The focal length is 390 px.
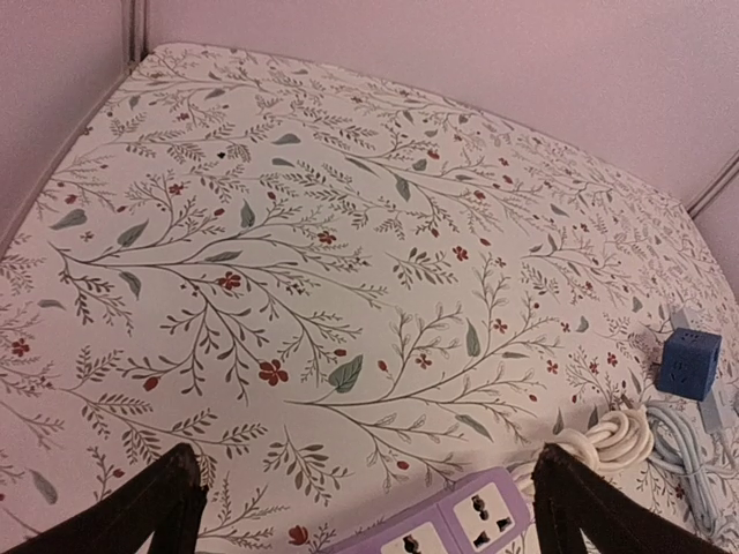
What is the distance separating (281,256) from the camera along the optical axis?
0.990 ft

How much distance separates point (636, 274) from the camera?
457 millimetres

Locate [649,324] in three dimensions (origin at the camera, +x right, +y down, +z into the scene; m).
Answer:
(0.354, 0.067, 0.402)

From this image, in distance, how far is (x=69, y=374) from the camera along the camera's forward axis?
19.7 cm

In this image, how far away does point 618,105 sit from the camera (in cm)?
55.9

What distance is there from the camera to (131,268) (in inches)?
10.01

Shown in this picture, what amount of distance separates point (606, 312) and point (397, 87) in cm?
41.9

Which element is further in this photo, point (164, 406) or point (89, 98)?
point (89, 98)

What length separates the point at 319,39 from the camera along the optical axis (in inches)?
19.30

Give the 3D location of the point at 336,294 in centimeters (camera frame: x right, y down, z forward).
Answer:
(-2.2, 1.8, 29.7)

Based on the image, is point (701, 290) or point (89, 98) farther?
point (701, 290)

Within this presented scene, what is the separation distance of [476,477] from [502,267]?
0.708 feet

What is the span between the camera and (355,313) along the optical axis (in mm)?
292

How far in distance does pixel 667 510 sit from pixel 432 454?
27.2 cm

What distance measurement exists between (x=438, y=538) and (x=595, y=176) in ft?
2.064

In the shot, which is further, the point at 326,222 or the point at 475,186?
the point at 475,186

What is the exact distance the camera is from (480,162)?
0.479m

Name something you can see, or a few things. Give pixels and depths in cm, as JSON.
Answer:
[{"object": "purple strip", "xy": [462, 525], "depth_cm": 19.0}]
